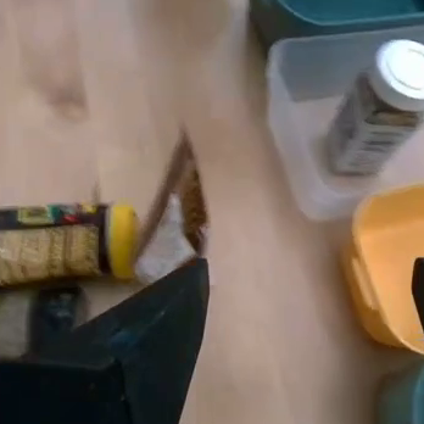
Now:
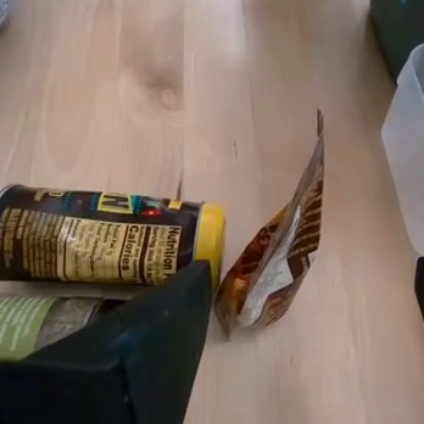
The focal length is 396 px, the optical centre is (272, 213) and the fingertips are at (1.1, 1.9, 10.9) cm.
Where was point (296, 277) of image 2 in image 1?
[196, 247]
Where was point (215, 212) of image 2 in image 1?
[123, 209]
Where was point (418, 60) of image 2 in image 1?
[278, 56]
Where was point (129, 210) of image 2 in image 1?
[49, 219]
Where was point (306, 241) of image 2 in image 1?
[195, 218]
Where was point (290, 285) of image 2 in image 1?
[192, 254]
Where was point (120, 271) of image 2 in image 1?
[49, 270]
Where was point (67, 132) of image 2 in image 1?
out of view
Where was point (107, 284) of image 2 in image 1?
[40, 282]
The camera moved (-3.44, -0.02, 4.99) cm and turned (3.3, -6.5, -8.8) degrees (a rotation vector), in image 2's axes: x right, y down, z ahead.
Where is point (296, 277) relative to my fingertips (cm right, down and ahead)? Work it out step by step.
Match in image 1: (196, 247)
Lens distortion: small
Corrected for the turn = (196, 247) rotated by (-3.3, 6.5, 8.8) degrees = (235, 261)
Shift in x = 235 - 296 = -61 px
Pixels from centre = 235 - 272 = -37 px
Depth = (focal length * move right - pixels from centre * move ahead) / shift = (396 * (-3.44) - (-37) * 4.99) / (-61) = (-1362.24 - (-184.63)) / (-61) = -1177.61 / (-61) = 19.3 cm
Right of the camera = (x - centre x) * depth / focal length = (296 - 272) * 19.3 / 396 = 1.2 cm
Down from the camera = (y - centre y) * depth / focal length = (277 - 213) * 19.3 / 396 = 3.1 cm
Offset = (right, down, depth) - fingertips = (1.2, 3.1, 19.3) - (1.1, 1.9, 10.9) = (0.1, 1.2, 8.4) cm
If I closed now, would that point be between the fingertips? no
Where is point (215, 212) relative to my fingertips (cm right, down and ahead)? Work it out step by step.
Match in image 1: (123, 209)
Lens distortion: small
Corrected for the turn = (123, 209) rotated by (-3.3, 6.5, 8.8) degrees = (173, 213)
Shift in x = 173 - 215 = -42 px
Pixels from centre = 173 - 272 = -99 px
Depth = (focal length * move right - pixels from centre * move ahead) / shift = (396 * (-3.44) - (-99) * 4.99) / (-42) = (-1362.24 - (-494.01)) / (-42) = -868.23 / (-42) = 20.7 cm
Right of the camera = (x - centre x) * depth / focal length = (215 - 272) * 20.7 / 396 = -3.0 cm
Down from the camera = (y - centre y) * depth / focal length = (212 - 213) * 20.7 / 396 = -0.1 cm
Offset = (right, down, depth) - fingertips = (-3.0, -0.1, 20.7) - (1.1, 1.9, 10.9) = (-4.1, -2.0, 9.8) cm
If I closed now, would that point be between the fingertips? no
